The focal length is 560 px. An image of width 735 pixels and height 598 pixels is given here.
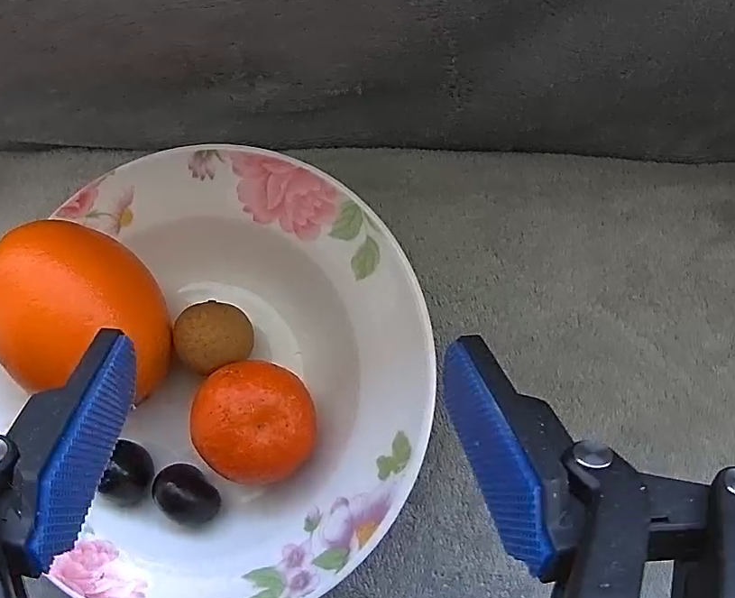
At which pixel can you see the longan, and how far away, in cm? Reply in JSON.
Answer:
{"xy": [212, 338], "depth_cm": 18.3}

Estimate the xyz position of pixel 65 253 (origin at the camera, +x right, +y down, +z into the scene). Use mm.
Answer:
(-96, -12, 159)

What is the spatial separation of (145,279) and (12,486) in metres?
0.119

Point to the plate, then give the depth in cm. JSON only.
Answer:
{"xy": [309, 262], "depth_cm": 19.7}

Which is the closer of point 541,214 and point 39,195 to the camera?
point 541,214

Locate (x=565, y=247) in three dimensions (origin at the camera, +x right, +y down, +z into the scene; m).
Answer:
(0.076, -0.017, 0.202)

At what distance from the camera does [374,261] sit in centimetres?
18.3

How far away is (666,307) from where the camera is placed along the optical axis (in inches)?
7.41

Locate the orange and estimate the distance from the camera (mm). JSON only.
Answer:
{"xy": [66, 302], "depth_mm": 154}

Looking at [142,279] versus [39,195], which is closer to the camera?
[142,279]

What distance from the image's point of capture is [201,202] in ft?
0.677

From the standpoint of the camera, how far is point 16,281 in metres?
0.154

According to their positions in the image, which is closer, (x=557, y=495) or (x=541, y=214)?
(x=557, y=495)

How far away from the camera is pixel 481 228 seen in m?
0.210

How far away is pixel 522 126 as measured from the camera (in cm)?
20.1

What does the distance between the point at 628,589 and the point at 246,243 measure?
17.9cm

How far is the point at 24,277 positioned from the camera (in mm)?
154

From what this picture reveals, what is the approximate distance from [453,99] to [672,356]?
125 millimetres

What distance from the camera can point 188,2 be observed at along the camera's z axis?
153 mm

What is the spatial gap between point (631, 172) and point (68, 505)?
0.219m
